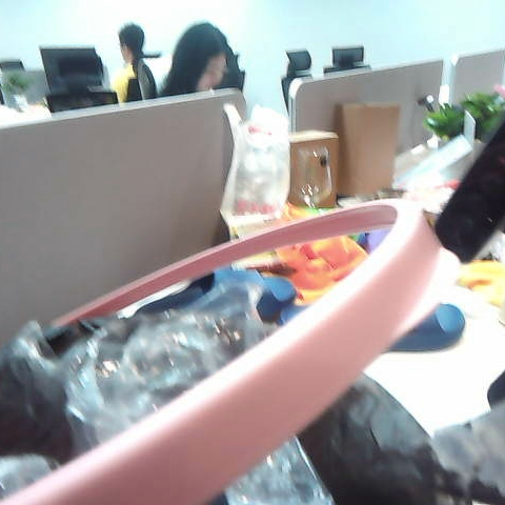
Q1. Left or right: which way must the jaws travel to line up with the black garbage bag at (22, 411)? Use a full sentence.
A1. In this image, the black garbage bag at (22, 411) sits on the gripper's left.

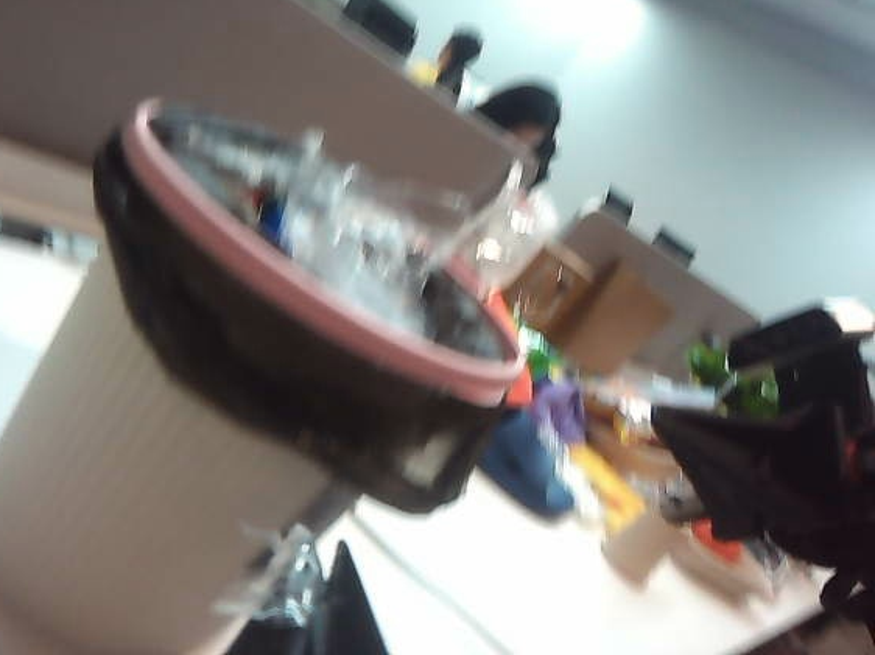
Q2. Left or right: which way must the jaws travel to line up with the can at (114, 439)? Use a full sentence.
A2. In this image, the can at (114, 439) sits on the gripper's left.

